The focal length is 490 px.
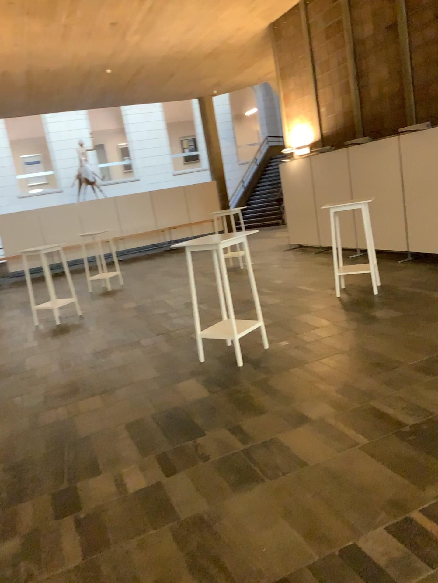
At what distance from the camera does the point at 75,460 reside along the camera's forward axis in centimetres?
323

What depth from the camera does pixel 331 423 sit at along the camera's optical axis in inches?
124

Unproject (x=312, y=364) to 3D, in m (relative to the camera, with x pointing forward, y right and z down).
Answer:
(4.16, 0.81, 0.68)

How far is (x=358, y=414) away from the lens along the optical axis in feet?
10.5

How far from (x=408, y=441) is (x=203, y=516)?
4.08ft

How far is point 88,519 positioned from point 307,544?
118 centimetres

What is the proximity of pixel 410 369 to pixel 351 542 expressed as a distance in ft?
6.26

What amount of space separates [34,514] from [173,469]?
2.65 feet

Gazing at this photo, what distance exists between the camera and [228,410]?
3590 millimetres

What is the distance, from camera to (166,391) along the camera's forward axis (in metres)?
4.11

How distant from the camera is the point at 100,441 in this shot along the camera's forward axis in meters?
3.42

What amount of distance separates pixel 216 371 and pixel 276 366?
0.54 meters

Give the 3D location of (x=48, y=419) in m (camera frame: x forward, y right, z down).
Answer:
(3.95, -1.38, 1.09)

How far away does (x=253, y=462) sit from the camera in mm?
2855

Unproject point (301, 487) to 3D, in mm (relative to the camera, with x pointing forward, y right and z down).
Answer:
(2547, 436, 1063)

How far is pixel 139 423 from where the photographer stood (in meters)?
3.60

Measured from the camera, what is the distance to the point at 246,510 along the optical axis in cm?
244
